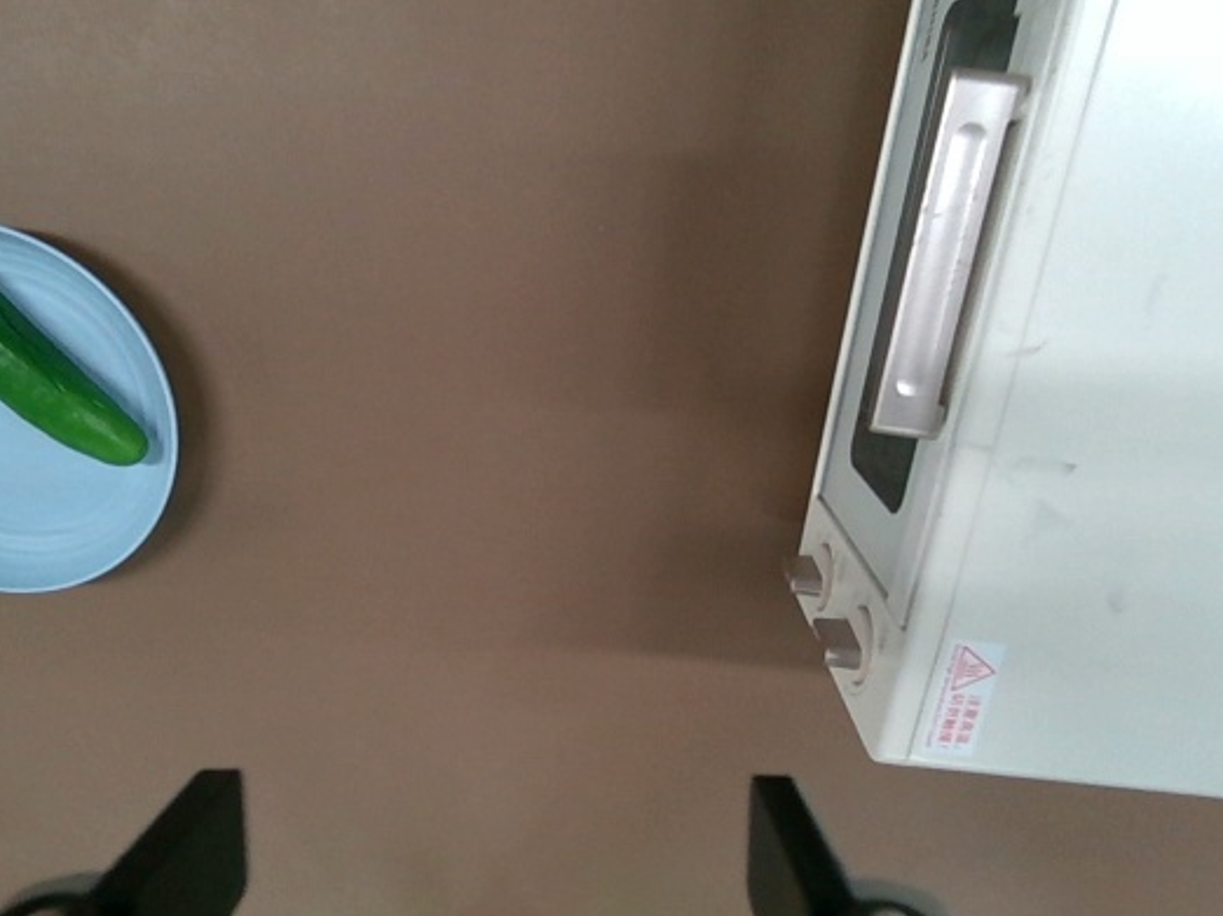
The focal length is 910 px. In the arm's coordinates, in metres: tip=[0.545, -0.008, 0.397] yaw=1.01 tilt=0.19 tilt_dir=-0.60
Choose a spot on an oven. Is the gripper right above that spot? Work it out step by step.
Oven: at (1144, 376)
Going straight down, the gripper lands at: (560, 351)
Gap right in the image ≈ 0.218 m
Gap up in the image ≈ 0.026 m (measured parallel to the ground, though from here the point appears below the landing spot)
Image right, in the arm's axes = (cos(yaw), sin(yaw)) = (cos(1.01), sin(1.01)) = (0.532, 0.847)
Image up, in the arm's axes = (-sin(yaw), cos(yaw)) = (-0.847, 0.532)
Move = gap right × image right + gap up × image up = 0.218 × (0.532, 0.847) + 0.026 × (-0.847, 0.532) = (0.094, 0.198) m
Target = tip + move = (0.545, -0.008) + (0.094, 0.198) = (0.639, 0.190) m
Length of the move = √(0.094² + 0.198²) = 0.219 m
Lined up (within 0.02 m)? 0.219 ≥ 0.02, so no
